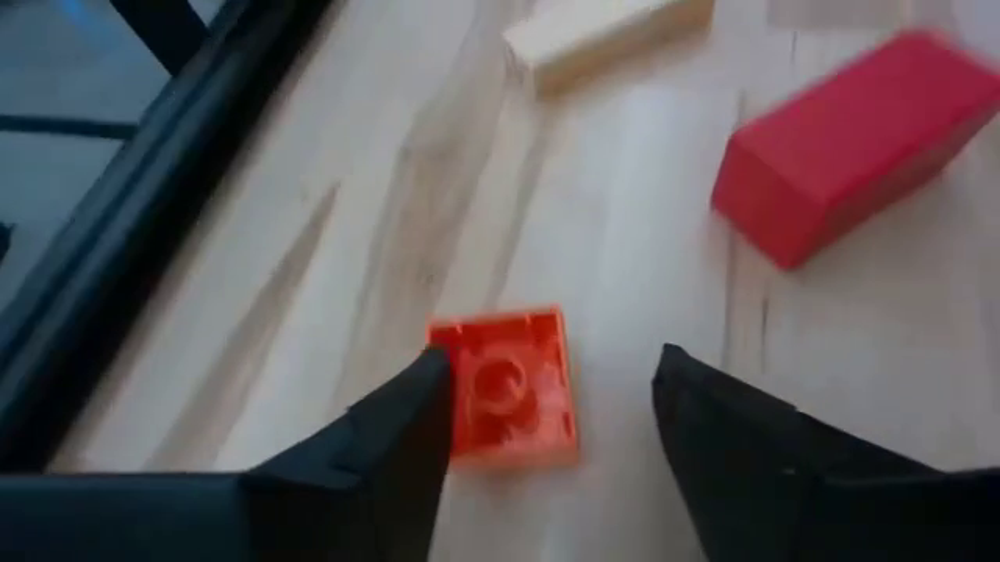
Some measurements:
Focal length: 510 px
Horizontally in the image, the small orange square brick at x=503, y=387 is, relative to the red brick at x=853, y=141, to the left.
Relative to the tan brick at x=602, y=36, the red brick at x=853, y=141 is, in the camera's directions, 1.9 inches right, 2.1 inches down and 2.3 inches back.
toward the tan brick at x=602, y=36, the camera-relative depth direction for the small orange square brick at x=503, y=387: farther
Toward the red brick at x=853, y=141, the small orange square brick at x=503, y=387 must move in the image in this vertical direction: up.
